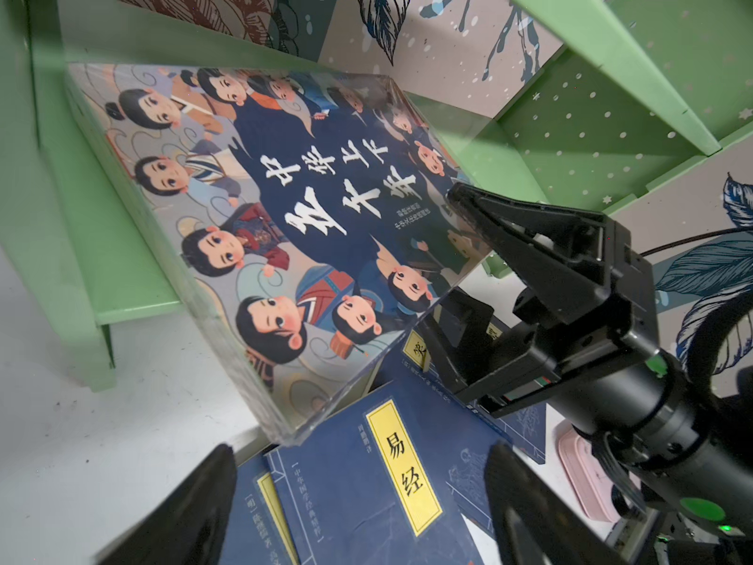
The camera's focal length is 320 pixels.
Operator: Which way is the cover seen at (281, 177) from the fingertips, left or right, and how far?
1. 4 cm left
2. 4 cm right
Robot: 1. 4 cm left
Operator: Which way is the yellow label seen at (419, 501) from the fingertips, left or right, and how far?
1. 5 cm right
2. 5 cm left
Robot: 1. 5 cm right
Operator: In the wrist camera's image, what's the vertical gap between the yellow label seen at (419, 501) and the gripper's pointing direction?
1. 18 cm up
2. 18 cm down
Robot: 2. 18 cm down
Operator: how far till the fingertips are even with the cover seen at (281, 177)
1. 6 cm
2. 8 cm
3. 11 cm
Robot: 3. 11 cm
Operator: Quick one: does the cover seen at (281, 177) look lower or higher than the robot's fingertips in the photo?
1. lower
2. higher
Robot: 2. higher
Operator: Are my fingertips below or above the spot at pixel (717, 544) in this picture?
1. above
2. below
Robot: 1. above
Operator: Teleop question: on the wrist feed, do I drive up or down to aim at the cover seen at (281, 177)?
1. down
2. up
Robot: 2. up
